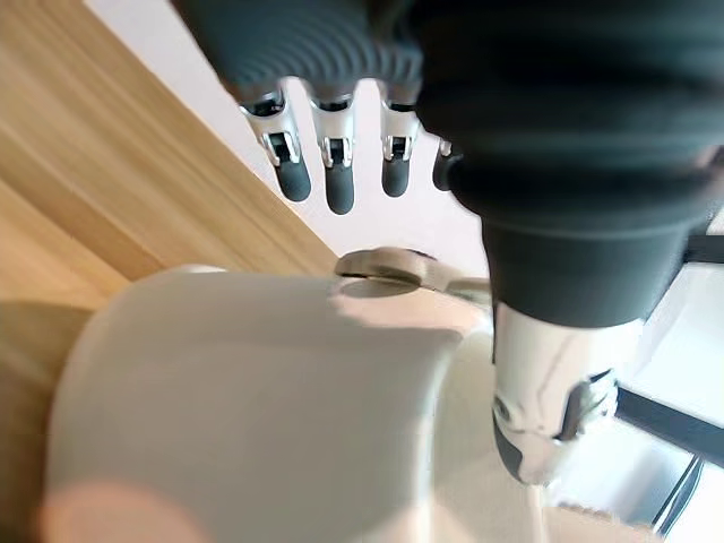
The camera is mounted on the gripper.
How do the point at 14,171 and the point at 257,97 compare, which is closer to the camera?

the point at 257,97

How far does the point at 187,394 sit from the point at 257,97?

approximately 2.9 inches

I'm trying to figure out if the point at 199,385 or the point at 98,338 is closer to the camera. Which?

the point at 199,385

